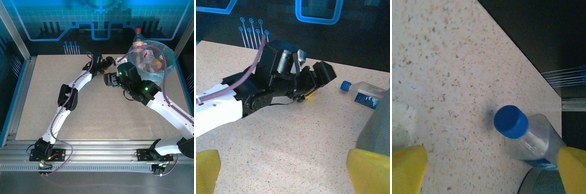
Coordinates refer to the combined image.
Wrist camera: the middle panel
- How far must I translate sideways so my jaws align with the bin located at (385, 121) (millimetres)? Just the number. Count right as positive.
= 165
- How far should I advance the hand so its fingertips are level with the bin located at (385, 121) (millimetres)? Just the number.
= 141
